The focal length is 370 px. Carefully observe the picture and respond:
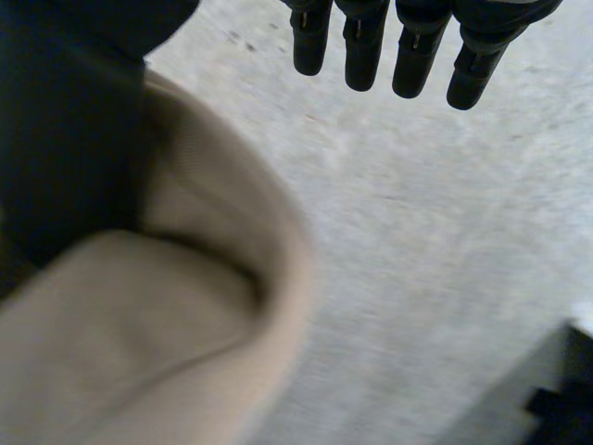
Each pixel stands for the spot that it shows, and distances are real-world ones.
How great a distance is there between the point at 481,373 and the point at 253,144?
78.6cm

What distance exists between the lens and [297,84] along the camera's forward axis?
0.495 meters

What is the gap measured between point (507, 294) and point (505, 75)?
46.4 cm

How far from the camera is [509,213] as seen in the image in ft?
2.324

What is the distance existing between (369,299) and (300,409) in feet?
0.874

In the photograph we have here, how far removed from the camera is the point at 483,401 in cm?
92.1

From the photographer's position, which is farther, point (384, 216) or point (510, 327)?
point (510, 327)

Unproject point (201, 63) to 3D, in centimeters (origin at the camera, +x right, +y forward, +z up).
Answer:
(-11.3, 44.8, 19.2)

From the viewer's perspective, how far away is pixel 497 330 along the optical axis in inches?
32.69

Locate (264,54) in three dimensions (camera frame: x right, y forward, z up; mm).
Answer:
(-37, 468, 212)

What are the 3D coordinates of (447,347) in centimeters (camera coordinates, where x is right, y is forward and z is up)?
(33.7, 79.5, -27.9)

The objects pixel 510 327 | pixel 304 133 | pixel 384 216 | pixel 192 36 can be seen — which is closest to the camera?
pixel 192 36

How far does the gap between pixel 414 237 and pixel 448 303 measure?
7.71 inches

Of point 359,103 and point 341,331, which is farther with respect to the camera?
point 341,331

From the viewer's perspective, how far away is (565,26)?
0.597 meters

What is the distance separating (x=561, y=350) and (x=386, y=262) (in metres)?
0.664

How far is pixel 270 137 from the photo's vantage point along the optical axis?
1.668 feet

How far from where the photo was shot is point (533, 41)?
1.928 feet

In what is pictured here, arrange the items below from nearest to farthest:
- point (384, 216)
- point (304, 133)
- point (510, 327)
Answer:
point (304, 133) < point (384, 216) < point (510, 327)

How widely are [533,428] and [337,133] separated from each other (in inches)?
41.46

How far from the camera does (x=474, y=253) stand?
0.717 m

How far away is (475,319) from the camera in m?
0.792

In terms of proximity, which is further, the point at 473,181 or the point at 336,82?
the point at 473,181
